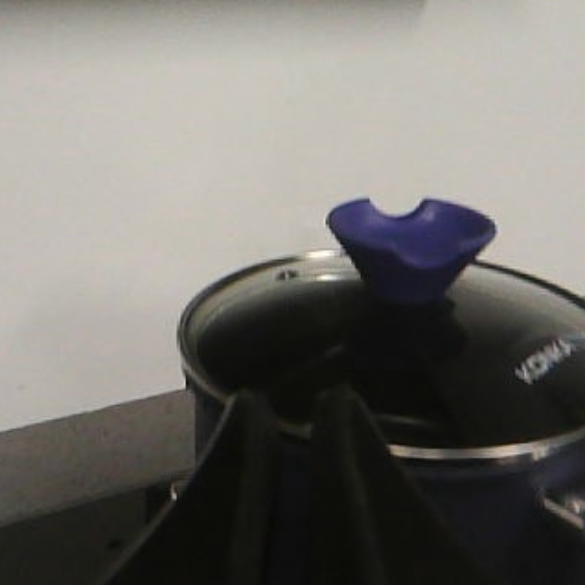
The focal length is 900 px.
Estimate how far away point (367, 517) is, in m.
0.08
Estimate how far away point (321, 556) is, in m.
0.09
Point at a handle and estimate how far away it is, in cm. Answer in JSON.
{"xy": [409, 256], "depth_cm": 32.3}
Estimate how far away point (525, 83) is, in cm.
65.4
